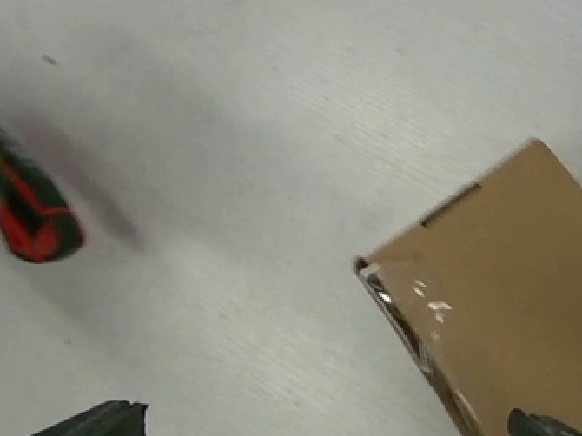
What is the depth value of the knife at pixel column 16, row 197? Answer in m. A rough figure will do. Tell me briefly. It's 0.35 metres away.
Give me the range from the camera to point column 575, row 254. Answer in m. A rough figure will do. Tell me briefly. Around 0.27 metres.
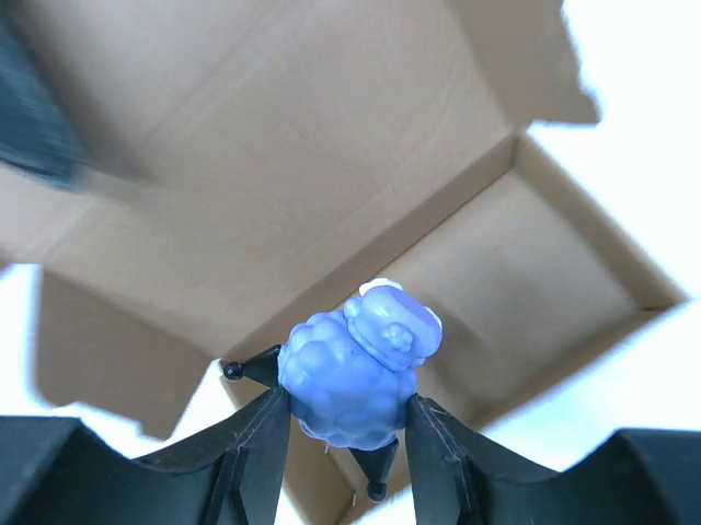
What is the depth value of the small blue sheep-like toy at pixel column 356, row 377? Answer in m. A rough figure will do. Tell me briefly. It's 0.12 metres away.
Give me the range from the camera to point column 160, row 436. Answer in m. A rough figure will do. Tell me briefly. Around 0.19 metres.
